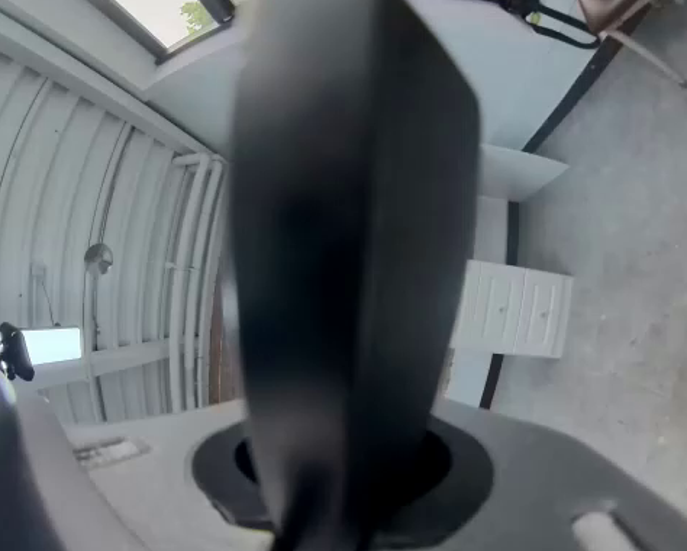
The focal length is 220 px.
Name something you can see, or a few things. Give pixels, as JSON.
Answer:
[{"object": "keyboard", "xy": [109, 454]}]

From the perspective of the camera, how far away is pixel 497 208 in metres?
1.361

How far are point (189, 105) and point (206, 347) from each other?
2147mm

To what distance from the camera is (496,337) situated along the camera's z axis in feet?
2.727

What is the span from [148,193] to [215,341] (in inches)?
59.59

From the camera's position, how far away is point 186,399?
5.638ft

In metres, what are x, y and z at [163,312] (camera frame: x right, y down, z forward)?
(-1.756, 0.359, 1.779)

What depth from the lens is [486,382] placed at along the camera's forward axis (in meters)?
1.341

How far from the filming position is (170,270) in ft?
5.872

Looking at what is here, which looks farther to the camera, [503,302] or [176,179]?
[176,179]

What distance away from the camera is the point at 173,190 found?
1713mm

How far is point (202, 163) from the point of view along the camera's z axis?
1566mm

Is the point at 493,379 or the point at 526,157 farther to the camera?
the point at 493,379

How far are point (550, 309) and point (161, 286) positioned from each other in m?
2.830

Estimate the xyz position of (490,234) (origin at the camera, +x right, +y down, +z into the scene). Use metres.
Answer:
(1.044, -0.294, 1.370)

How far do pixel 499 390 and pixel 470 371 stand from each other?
0.846 ft

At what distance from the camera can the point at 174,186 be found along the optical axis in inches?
67.42

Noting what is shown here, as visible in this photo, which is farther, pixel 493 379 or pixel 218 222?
pixel 218 222
